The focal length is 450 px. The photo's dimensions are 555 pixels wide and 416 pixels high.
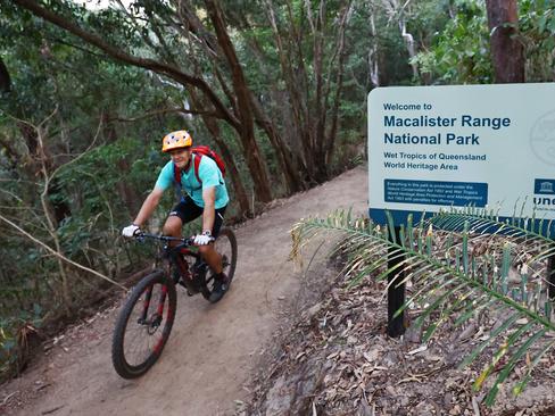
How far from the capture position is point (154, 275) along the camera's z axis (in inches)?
148

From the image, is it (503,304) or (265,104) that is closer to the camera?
(503,304)

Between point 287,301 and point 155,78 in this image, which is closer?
point 287,301

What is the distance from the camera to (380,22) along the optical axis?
16.9 m

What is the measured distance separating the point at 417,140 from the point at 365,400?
57.3 inches

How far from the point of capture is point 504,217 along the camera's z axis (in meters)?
2.39

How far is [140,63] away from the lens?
19.9ft

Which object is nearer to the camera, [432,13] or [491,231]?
[491,231]

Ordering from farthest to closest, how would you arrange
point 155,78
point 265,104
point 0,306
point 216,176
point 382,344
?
point 265,104 → point 155,78 → point 0,306 → point 216,176 → point 382,344

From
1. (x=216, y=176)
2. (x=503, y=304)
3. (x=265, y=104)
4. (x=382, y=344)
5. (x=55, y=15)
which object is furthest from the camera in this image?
(x=265, y=104)

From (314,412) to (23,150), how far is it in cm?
836

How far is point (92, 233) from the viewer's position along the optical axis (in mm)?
6565

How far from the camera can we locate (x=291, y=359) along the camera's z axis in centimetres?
344

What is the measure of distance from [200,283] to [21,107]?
461 centimetres

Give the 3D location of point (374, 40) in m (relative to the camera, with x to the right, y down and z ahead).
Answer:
(3.02, -5.20, 13.96)

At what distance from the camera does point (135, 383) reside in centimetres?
381

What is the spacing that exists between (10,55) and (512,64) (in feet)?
27.7

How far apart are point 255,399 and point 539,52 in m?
5.08

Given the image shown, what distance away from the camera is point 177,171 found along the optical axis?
4.06 metres

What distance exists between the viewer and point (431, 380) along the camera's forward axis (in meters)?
2.42

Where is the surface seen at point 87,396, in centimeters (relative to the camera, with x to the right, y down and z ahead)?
(-159, 158, 388)

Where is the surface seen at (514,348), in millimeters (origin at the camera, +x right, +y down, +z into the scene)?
(1252, 741, 2347)

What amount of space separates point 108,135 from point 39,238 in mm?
3972
